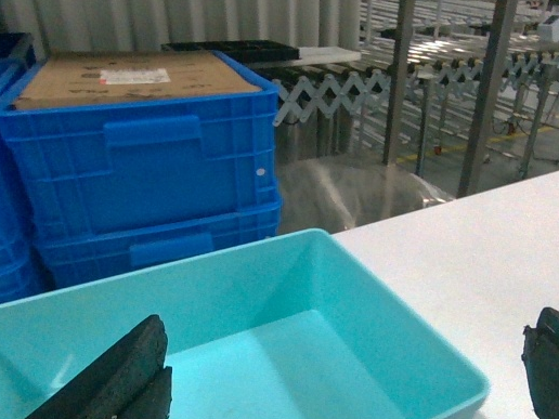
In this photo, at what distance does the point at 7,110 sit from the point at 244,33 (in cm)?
174.8

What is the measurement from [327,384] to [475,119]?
0.995 meters

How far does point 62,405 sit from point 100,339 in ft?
1.192

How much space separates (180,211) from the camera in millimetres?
583

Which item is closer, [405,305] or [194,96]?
[405,305]

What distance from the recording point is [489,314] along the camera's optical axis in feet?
1.557

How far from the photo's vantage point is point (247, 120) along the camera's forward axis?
1.838 feet

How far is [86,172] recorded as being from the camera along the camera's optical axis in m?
0.522

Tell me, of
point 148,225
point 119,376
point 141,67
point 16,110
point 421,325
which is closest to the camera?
point 119,376

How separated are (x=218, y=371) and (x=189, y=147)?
0.272m

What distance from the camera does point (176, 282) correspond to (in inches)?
16.19

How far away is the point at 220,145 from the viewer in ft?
1.846

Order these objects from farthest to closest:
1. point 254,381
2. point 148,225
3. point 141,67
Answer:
point 141,67
point 148,225
point 254,381

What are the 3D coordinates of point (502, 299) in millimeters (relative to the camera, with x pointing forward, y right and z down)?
(500, 266, 108)

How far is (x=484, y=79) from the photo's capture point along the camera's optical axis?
1.103 m

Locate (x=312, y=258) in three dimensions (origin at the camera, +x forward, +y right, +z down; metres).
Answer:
(0.460, 0.034, 0.052)

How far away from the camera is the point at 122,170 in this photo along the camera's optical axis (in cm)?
53.5

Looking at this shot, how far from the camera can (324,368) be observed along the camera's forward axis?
1.345 ft

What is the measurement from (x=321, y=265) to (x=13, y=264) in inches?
13.37

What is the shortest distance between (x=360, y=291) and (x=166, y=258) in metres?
0.293

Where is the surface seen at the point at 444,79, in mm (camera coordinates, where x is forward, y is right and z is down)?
(1901, 723, -571)

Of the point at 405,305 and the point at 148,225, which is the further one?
the point at 148,225

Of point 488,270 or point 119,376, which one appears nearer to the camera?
point 119,376
